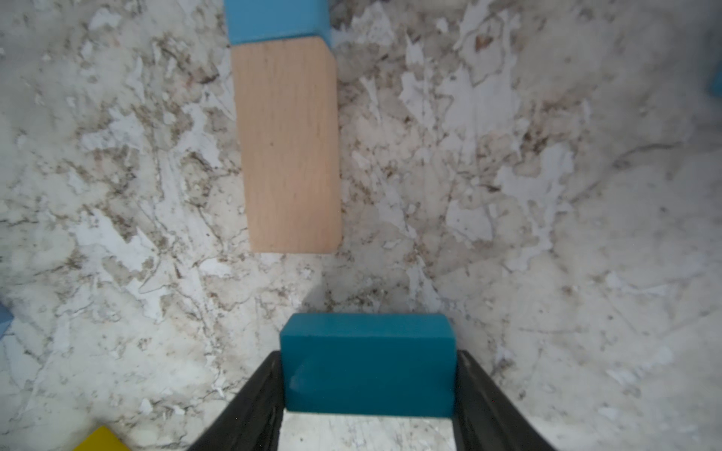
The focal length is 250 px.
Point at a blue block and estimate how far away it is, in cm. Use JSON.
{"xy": [362, 363], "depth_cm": 8.2}
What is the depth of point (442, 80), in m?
0.081
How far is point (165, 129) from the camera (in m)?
0.098
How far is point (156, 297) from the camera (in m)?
0.113
